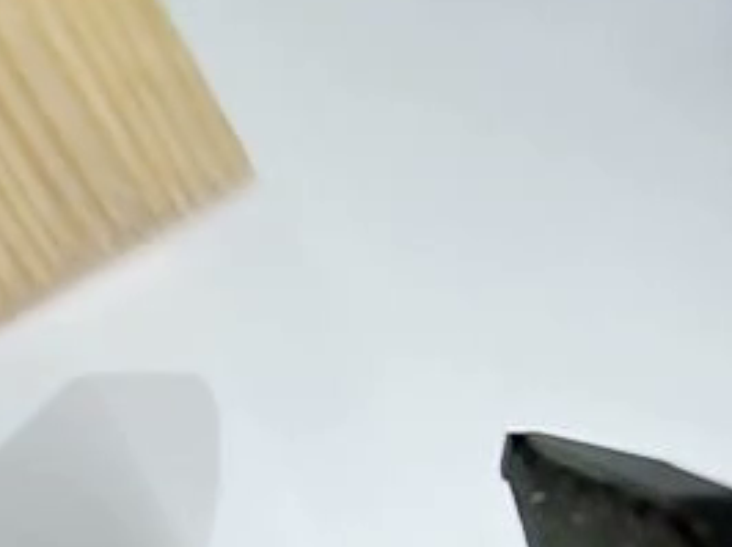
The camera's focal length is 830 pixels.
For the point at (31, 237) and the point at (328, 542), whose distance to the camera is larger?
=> point at (328, 542)
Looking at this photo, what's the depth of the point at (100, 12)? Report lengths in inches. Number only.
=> 4.8
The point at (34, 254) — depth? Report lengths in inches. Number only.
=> 3.9
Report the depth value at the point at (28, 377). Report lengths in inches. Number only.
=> 4.0
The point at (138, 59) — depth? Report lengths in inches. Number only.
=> 5.0
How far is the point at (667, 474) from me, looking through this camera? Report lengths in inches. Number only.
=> 3.1
